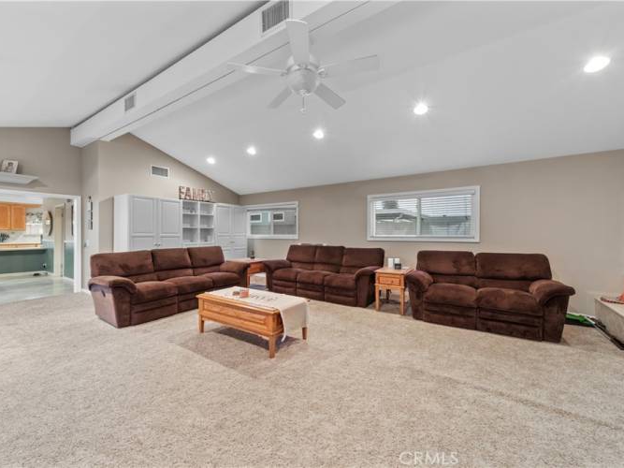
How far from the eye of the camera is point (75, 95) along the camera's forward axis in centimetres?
415

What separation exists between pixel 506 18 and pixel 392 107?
1.58 meters

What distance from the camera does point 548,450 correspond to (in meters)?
1.68

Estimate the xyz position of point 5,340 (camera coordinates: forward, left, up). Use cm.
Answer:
(328, 352, -121)

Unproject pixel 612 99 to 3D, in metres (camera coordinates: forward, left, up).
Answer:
(3.20, -3.28, 1.47)

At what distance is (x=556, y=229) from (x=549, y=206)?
1.18 feet

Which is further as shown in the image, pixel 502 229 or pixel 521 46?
pixel 502 229

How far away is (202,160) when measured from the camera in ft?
21.7

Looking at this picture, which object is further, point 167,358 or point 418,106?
point 418,106

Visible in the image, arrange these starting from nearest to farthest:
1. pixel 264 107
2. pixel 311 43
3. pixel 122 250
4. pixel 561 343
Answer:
1. pixel 311 43
2. pixel 561 343
3. pixel 264 107
4. pixel 122 250

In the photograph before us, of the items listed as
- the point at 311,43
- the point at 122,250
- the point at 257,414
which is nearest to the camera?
the point at 257,414

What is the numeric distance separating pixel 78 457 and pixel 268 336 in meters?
1.56

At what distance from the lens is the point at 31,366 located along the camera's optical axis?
2.64 meters

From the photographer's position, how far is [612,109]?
3314 millimetres

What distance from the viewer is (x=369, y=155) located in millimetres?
5198

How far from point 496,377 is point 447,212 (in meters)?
3.33

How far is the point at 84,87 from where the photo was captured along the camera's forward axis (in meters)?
3.91

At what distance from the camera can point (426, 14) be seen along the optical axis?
8.15 ft

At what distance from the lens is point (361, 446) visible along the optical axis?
1.70 metres

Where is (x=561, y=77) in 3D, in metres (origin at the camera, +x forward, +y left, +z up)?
(3.00, -2.56, 1.61)

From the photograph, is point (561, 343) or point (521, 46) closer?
point (521, 46)

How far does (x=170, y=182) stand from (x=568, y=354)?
744cm

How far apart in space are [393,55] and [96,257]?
4.64 metres
